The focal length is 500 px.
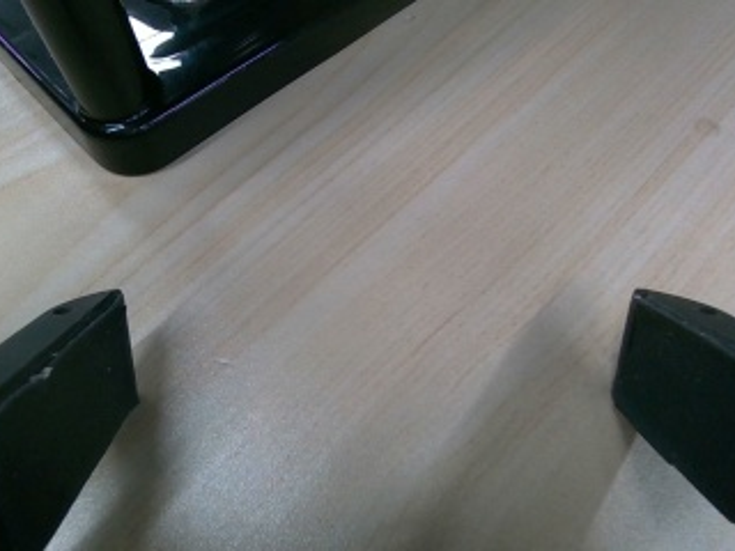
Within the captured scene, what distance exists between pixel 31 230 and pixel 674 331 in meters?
0.126

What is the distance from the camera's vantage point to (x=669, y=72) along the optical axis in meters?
0.145

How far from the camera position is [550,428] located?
3.85 inches

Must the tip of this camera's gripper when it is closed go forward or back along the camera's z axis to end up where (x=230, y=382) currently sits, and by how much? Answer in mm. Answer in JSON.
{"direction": "back", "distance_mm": 18}

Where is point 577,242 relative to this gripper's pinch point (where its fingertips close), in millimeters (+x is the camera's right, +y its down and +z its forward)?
(48, -15, 3)

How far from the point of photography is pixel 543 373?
0.337 ft

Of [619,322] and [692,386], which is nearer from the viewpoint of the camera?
[692,386]

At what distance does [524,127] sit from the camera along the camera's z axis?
0.432 feet

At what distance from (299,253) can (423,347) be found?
3.3 centimetres

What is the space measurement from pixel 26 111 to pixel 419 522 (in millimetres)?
134

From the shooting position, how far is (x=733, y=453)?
0.227 feet

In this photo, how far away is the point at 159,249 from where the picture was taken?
0.107 meters

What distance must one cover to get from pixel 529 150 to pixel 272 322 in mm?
77

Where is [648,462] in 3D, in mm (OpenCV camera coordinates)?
(52, 35, 97)

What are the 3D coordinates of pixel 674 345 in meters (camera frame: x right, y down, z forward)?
(0.045, 0.010, 0.077)

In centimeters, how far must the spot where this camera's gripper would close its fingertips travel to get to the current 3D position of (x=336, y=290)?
1.1

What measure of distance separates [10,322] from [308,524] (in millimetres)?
72

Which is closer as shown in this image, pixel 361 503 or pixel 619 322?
pixel 361 503

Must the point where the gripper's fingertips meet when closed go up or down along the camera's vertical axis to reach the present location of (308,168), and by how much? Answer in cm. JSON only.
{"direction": "up", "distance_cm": 3.3}

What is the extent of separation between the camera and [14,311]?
0.319 ft

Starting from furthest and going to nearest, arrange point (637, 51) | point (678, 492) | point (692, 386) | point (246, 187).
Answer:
1. point (637, 51)
2. point (246, 187)
3. point (678, 492)
4. point (692, 386)

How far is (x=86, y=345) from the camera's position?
68 mm

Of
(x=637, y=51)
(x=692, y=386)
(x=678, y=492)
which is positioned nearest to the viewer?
(x=692, y=386)

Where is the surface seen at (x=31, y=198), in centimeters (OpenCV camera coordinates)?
(-7.9, -1.8, 10.9)

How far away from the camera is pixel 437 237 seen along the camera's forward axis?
114mm

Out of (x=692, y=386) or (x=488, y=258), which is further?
(x=488, y=258)
